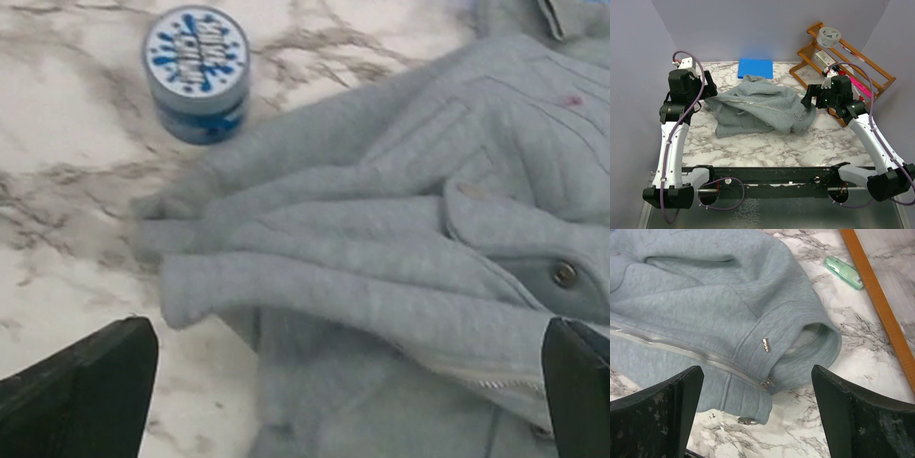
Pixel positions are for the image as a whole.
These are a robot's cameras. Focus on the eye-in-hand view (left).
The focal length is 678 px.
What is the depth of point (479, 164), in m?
0.397
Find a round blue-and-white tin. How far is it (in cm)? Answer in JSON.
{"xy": [197, 71], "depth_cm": 40.2}
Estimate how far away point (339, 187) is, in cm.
37.6
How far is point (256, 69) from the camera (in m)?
0.485
